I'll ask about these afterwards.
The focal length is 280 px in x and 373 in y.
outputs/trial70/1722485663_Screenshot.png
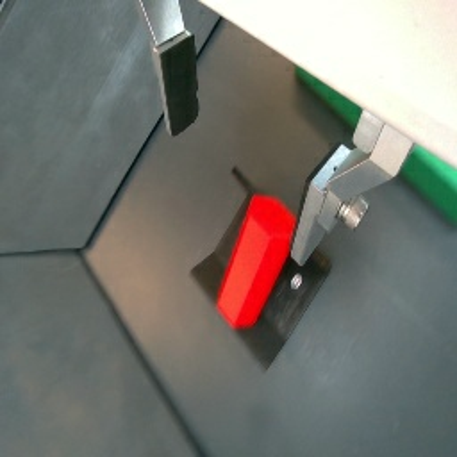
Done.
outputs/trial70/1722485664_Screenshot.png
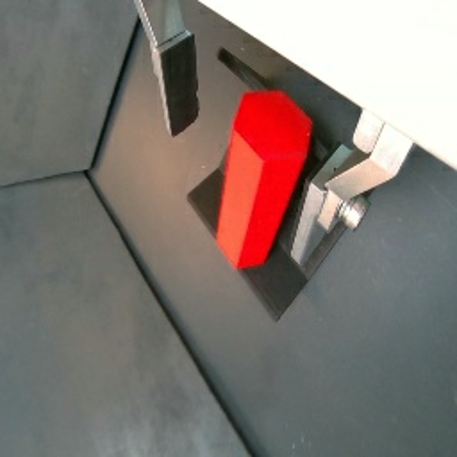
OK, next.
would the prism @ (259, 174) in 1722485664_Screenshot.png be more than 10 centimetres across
No.

